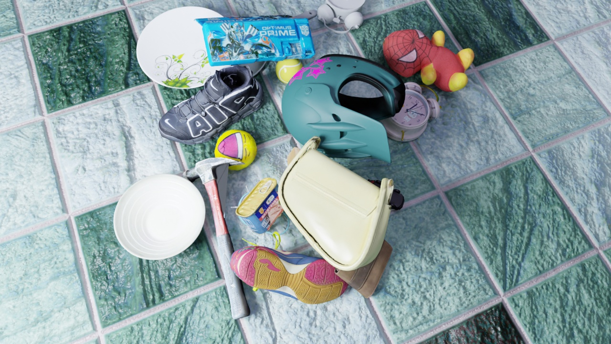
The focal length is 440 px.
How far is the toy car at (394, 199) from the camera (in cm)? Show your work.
Edges: (374, 180), (399, 210)
True size across the line of sight ~ 8.4 cm
Size in pixels = sqrt((399 - 374)**2 + (210 - 180)**2) = 39 px
Depth = focal length * true size / size in pixels = 440 * 8.4 / 39 = 94.8 cm
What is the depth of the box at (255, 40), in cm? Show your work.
Edges: (204, 42), (311, 36)
True size across the line of sight ~ 24.1 cm
Size in pixels = sqrt((311 - 204)**2 + (42 - 36)**2) = 107 px
Depth = focal length * true size / size in pixels = 440 * 24.1 / 107 = 99.1 cm
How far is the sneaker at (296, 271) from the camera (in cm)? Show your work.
Edges: (230, 262), (348, 286)
True size across the line of sight ~ 23.1 cm
Size in pixels = sqrt((348 - 230)**2 + (286 - 262)**2) = 120 px
Depth = focal length * true size / size in pixels = 440 * 23.1 / 120 = 84.7 cm
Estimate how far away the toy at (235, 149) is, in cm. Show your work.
Edges: (214, 150), (257, 149)
True size across the line of sight ~ 9.4 cm
Size in pixels = sqrt((257 - 214)**2 + (150 - 149)**2) = 43 px
Depth = focal length * true size / size in pixels = 440 * 9.4 / 43 = 96.2 cm
